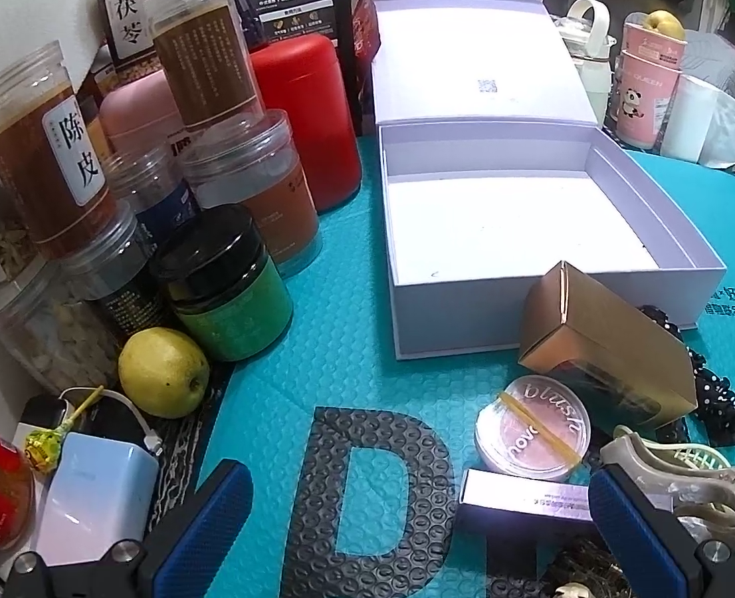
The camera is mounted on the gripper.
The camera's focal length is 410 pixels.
[request] Looking from the camera, how much further away is point (175, 80) than point (135, 476)? Report lengths in inches. Number only.
[reply] 1.4
[request] How far would I have to move to get from point (440, 223) to point (338, 376) in a straight line? Report lengths in inches. Number only.
[reply] 6.3
[request] Find the real distance, not the image one, between point (420, 66) and point (568, 314). Report lengths in inches. Number only.
[reply] 12.8
